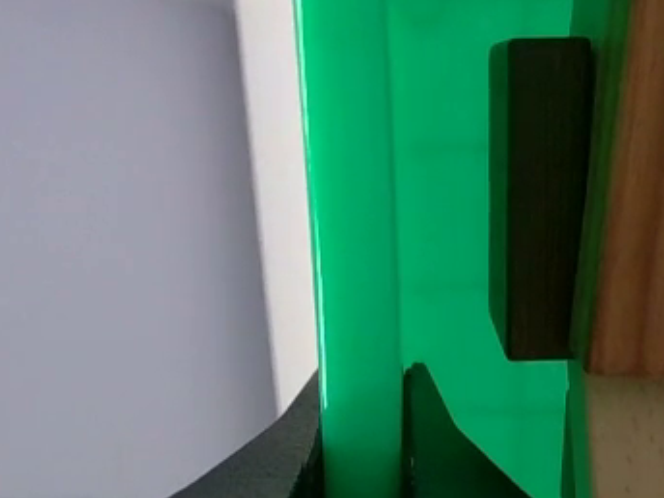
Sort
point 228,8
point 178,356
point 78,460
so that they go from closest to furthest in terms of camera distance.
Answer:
point 78,460 → point 178,356 → point 228,8

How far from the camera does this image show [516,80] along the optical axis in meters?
0.120

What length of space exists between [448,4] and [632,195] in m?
0.075

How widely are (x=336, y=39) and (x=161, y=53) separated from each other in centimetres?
61.0

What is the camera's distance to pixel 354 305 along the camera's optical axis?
8.1cm

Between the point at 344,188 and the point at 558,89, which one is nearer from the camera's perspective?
the point at 344,188

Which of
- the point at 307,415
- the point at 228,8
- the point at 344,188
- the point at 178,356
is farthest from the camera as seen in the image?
the point at 228,8

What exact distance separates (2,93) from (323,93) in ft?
1.912

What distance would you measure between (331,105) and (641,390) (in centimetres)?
7.8

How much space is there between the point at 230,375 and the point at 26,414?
0.144m

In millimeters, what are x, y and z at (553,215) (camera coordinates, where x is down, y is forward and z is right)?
(-6, 123, 37)

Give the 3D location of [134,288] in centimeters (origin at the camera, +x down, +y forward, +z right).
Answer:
(3.0, 58.7, -14.8)

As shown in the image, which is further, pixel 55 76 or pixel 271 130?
pixel 55 76

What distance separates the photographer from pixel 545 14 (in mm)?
166

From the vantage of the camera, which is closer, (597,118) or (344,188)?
(344,188)

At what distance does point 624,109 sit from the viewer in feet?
0.352

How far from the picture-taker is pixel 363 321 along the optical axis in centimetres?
8.1

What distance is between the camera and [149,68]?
0.643m

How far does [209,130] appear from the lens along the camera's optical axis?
646 millimetres

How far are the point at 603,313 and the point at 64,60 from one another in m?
0.585

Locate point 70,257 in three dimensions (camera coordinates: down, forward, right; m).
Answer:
(0.007, 0.578, -0.192)

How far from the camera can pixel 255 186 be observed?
25.38 inches

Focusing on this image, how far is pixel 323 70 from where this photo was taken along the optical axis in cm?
7.6
